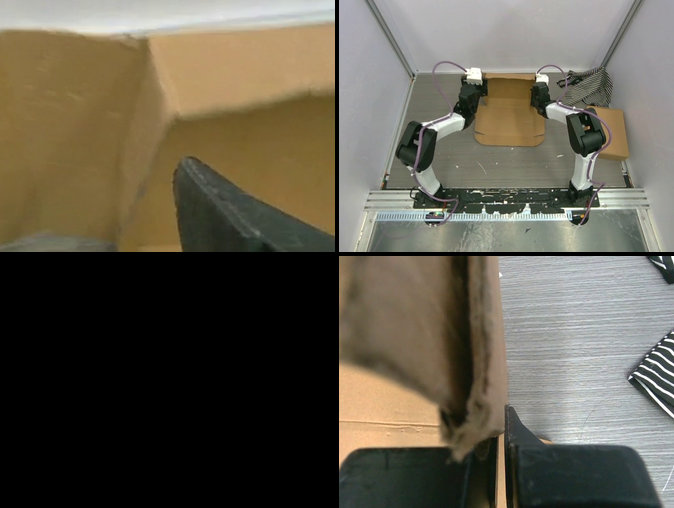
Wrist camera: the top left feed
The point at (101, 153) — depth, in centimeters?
Close to 30.1 cm.
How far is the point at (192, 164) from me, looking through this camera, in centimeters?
Approximately 13.9 cm.
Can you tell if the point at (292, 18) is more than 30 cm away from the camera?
yes
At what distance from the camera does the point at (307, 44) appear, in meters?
It's roughly 0.221 m from the lens.
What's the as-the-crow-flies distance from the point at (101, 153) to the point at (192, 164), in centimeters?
Estimated: 16.8 cm.
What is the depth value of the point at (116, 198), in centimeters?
Its depth is about 32.7 cm.
